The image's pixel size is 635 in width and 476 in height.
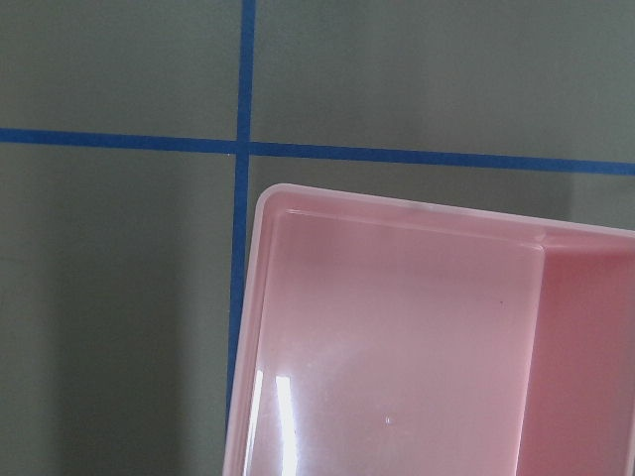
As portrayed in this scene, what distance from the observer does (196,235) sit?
1.143 ft

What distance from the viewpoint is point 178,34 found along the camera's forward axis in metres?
0.343

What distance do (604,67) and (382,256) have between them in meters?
0.243

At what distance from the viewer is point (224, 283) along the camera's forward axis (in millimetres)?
351

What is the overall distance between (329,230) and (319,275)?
0.036 metres

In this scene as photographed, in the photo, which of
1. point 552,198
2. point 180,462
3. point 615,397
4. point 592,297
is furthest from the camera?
point 552,198

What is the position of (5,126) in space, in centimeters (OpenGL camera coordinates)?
(-22.8, 8.0, -33.3)

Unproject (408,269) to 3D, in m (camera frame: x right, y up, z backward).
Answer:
(0.071, -0.026, -0.364)

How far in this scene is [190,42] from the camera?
0.344m

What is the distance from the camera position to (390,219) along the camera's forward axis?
36.0 cm

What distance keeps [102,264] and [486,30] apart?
1.148 feet

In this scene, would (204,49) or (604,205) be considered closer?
(204,49)

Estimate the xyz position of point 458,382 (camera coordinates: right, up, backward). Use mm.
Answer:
(113, -118, -370)

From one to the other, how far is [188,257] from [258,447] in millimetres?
157

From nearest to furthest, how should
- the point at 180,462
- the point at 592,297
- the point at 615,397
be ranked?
the point at 615,397, the point at 592,297, the point at 180,462

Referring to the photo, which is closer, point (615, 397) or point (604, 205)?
point (615, 397)

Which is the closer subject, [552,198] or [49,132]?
[49,132]

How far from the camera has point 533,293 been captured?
0.375 metres

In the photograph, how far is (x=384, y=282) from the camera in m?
0.362

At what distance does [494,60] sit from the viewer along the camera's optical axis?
36.8 cm

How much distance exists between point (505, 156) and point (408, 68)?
10.5cm

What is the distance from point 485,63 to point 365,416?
297mm

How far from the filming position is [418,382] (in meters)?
0.367
